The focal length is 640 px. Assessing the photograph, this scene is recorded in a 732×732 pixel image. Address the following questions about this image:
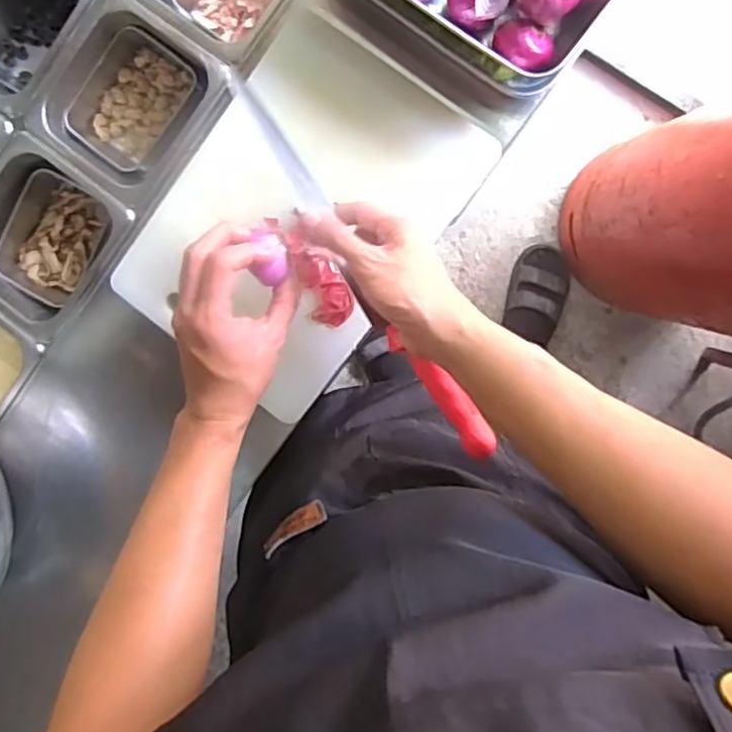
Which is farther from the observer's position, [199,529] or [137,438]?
[137,438]

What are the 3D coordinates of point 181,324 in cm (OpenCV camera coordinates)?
(-13.6, -3.2, 45.7)

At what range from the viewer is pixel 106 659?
0.414 metres

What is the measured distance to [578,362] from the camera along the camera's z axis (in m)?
1.449

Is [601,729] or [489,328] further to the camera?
[489,328]

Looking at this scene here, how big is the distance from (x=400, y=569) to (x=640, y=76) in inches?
49.18

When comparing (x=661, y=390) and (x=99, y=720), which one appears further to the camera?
(x=661, y=390)

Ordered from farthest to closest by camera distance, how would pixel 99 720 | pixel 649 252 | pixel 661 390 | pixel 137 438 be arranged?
pixel 661 390 > pixel 649 252 > pixel 137 438 > pixel 99 720

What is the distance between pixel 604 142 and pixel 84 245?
3.623 feet

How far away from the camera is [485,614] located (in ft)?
1.087

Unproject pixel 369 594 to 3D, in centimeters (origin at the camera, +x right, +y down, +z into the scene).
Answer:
(0.0, 12.3, 37.3)

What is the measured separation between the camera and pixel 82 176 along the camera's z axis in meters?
0.624

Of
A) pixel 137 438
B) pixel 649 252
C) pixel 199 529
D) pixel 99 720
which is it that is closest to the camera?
pixel 99 720

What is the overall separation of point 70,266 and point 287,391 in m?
0.309

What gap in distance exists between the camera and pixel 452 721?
9.72 inches

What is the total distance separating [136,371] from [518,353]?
16.63 inches

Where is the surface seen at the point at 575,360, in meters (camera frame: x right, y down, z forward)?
(0.445, -0.022, 1.449)

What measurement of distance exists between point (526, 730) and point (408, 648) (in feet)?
0.250

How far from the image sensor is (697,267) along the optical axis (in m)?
0.851

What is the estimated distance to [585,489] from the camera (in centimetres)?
43.1

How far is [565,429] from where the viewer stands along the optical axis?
16.88 inches

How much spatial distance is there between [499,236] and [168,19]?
954 mm

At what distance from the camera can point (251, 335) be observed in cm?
47.5
